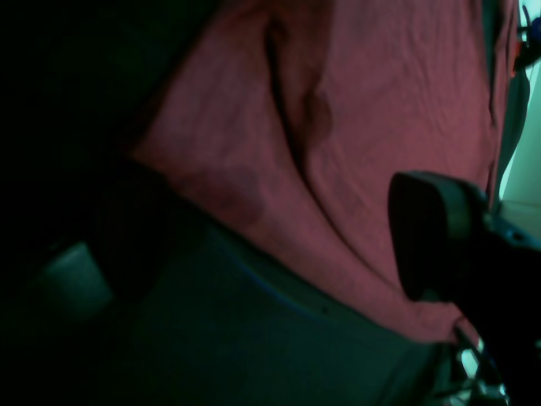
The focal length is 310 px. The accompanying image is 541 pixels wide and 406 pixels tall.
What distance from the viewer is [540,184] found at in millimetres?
637

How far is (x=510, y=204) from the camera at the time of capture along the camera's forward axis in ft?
2.195

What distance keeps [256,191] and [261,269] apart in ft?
0.172

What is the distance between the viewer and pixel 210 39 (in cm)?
13.8

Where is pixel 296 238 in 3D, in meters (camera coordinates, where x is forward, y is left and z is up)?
(0.174, -0.015, -0.020)

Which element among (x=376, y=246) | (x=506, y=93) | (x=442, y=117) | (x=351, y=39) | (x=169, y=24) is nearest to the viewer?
(x=169, y=24)

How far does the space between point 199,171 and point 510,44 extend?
0.543m

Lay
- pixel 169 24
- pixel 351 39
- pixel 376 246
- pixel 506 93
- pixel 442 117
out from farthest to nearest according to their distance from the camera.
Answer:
pixel 506 93, pixel 442 117, pixel 376 246, pixel 351 39, pixel 169 24

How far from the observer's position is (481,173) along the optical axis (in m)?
0.475

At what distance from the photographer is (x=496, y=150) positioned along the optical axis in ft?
1.634

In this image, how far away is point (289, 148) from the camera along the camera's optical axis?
0.178m

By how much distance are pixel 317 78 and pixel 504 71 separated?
0.451m

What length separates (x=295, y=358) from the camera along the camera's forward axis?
0.730 ft

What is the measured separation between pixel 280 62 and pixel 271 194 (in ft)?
0.223

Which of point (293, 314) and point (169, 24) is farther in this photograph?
point (293, 314)

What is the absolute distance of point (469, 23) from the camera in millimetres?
335

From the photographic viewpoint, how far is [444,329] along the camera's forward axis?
0.420m

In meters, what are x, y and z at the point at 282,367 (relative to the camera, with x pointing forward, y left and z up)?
(0.214, -0.009, -0.116)

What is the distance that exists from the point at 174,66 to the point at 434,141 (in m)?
0.300

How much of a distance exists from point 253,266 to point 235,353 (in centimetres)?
5.3

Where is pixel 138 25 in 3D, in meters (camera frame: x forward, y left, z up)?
(0.120, 0.050, 0.068)

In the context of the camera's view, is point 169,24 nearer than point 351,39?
Yes

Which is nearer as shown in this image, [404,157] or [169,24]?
[169,24]
